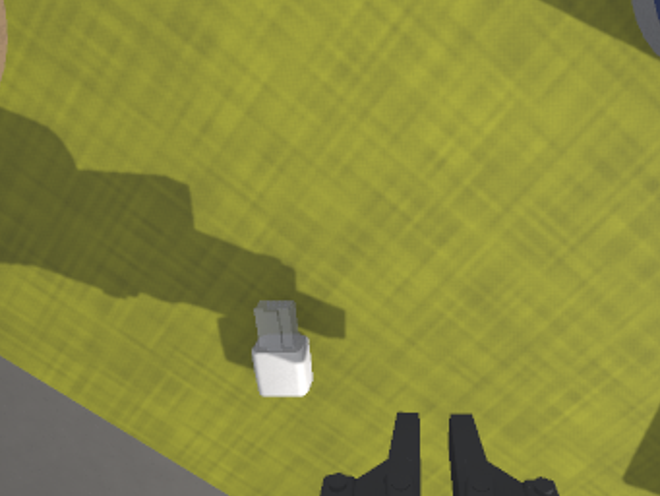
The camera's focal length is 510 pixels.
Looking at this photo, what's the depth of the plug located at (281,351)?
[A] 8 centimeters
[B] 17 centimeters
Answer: [B]
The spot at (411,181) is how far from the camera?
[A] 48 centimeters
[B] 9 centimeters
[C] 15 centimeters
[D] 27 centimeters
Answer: [C]
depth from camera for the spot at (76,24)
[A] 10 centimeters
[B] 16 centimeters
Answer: [B]
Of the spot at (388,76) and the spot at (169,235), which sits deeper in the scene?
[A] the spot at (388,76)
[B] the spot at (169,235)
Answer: [B]
